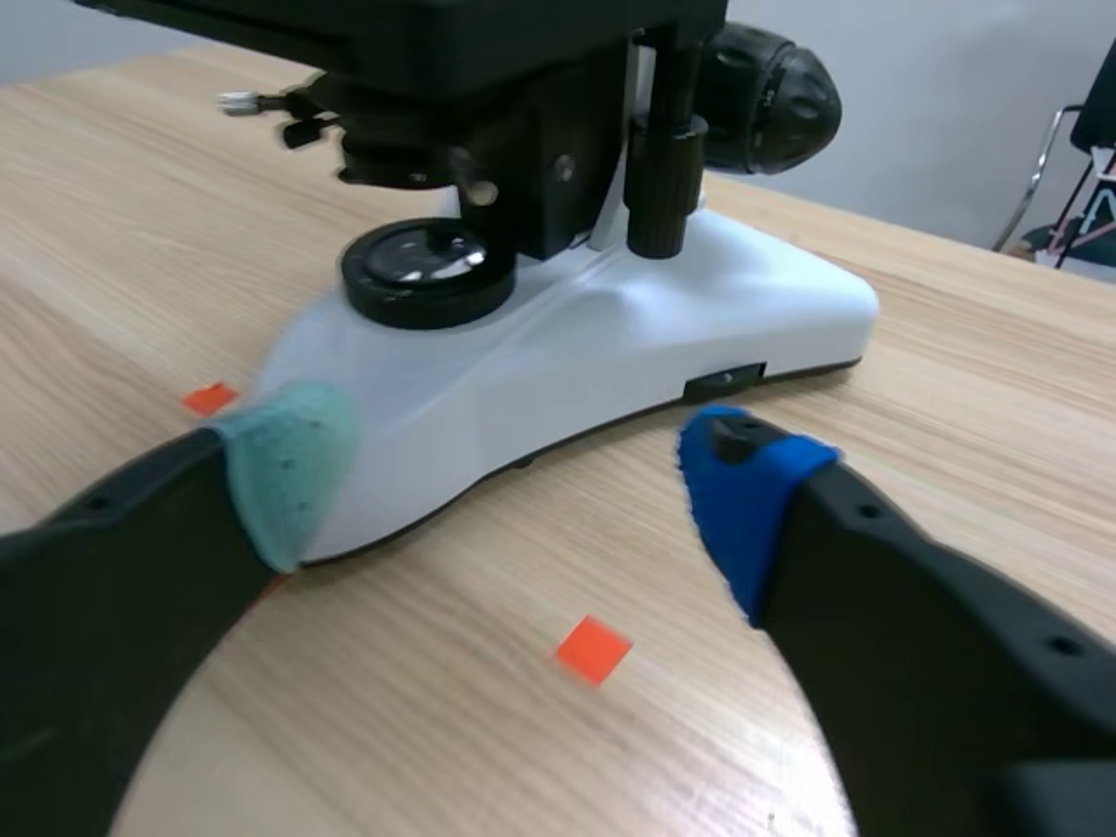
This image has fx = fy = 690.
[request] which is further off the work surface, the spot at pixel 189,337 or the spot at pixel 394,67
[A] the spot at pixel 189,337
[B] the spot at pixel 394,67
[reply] B
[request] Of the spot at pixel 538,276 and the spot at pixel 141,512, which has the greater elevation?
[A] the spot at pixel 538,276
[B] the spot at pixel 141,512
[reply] B
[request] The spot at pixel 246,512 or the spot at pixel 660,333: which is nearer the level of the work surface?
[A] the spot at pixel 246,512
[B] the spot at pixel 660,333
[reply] B
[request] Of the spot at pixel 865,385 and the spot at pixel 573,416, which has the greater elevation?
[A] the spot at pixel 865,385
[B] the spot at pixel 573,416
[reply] B
